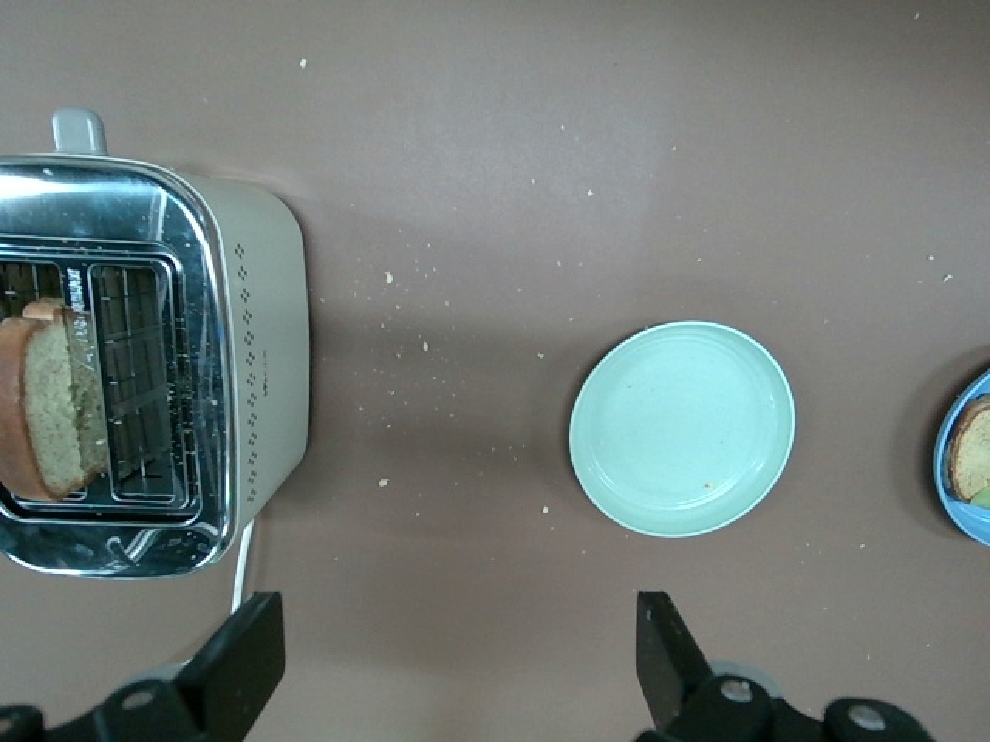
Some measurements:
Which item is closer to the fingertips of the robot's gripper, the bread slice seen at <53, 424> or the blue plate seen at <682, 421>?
the bread slice
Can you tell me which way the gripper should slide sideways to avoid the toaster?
right
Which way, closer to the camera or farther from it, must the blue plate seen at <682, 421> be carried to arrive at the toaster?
closer
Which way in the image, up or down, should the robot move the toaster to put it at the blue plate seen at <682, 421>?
down
